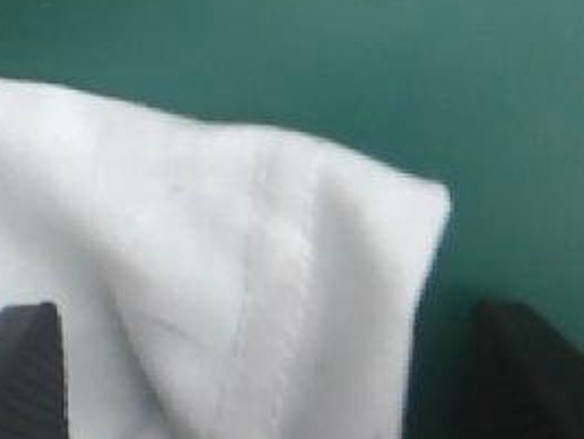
Question: the depth at the spot at (468, 130) (millimeters)? A rough figure will do.
Answer: 132mm.

Question: Depth to the spot at (110, 354), please. Measure in millimeters. A rough figure will do.
Answer: 131mm.

Question: In three-dimensional space, how far apart are the spot at (352, 91) and the spot at (468, 130) (millimeters)? A rough figure will do.
Answer: 15mm.

Question: Roughly how far is the spot at (91, 203) from the spot at (3, 312) in the actual scene (millimeters)? A rough figure will do.
Answer: 17mm.

Question: distance the spot at (238, 51) and the spot at (110, 354)
Measure in millimeters. A rough figure will do.
Answer: 40mm.

Question: Work out how far the spot at (3, 312) is from the camera's viewpoint. Measure in millimeters. A rough figure will do.
Answer: 117mm.

Question: 300mm — is the spot at (238, 51) closer than that to the camera? Reply YES or NO.
Answer: YES.

Question: distance camera the spot at (91, 203)
Measure in millimeters. A rough figure will do.
Answer: 127mm.

